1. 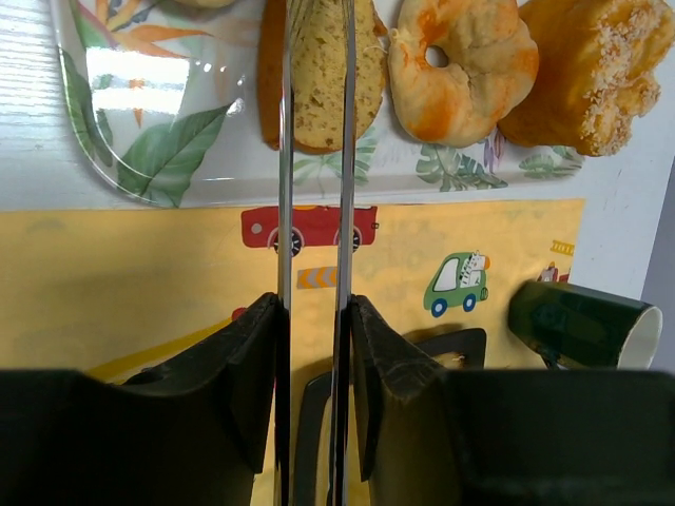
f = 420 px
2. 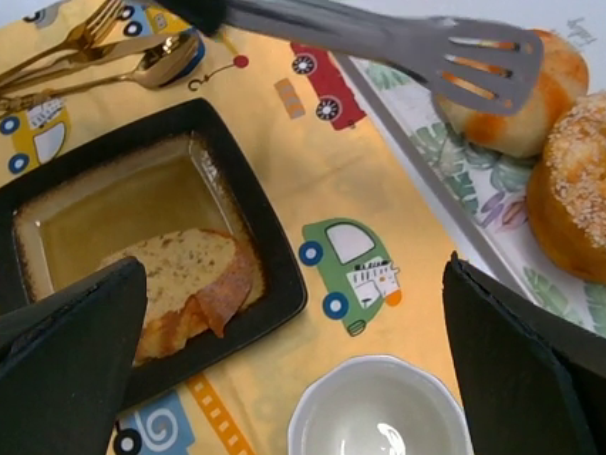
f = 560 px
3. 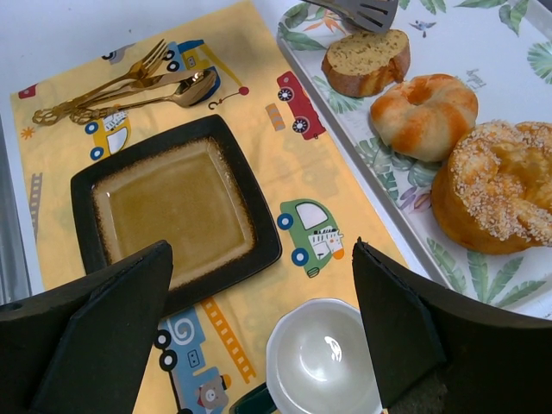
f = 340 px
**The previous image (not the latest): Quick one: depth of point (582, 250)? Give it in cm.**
33.5 centimetres

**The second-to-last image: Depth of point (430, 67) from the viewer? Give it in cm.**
26.3 centimetres

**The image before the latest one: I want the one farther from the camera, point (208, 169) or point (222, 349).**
Point (208, 169)

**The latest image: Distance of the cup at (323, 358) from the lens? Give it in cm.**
31.2 centimetres

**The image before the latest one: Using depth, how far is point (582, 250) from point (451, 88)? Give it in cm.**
14.3 centimetres

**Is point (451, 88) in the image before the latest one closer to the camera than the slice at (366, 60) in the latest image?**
Yes

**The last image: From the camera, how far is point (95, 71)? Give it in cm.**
47.1 centimetres

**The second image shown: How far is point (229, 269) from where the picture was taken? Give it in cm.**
37.0 centimetres

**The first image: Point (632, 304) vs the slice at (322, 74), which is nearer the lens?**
The slice at (322, 74)

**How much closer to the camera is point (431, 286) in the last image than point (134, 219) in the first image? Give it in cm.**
11.4 centimetres

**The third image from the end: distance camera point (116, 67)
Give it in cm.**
18.8 centimetres

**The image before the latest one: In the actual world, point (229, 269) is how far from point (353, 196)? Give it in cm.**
11.1 centimetres

